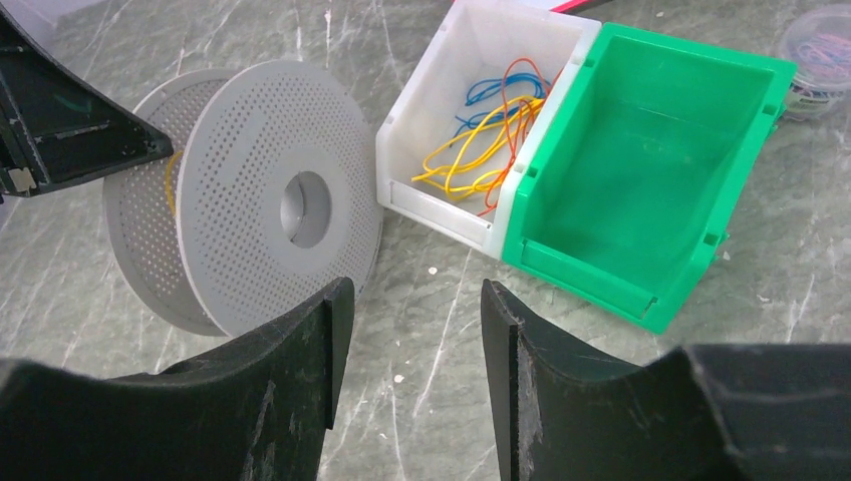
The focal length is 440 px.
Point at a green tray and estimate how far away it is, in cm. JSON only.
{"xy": [660, 129], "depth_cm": 34.9}
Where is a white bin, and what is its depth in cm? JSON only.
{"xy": [495, 30], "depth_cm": 36.1}
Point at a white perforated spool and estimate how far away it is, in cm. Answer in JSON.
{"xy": [282, 130], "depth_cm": 27.0}
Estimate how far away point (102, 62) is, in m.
0.625
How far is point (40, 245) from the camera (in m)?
0.557
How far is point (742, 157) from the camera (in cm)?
25.5
